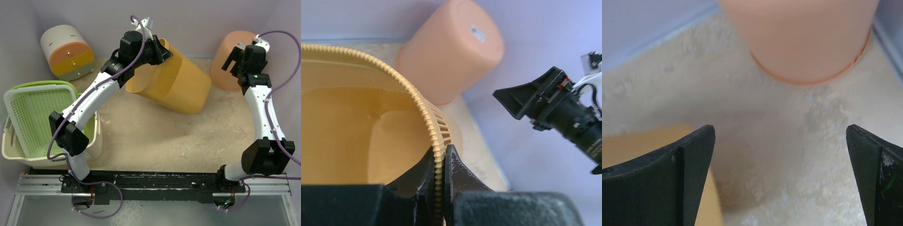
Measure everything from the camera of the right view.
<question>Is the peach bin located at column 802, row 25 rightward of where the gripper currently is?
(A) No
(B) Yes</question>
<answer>B</answer>
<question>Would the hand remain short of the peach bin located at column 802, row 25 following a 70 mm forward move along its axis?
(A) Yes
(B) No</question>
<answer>A</answer>
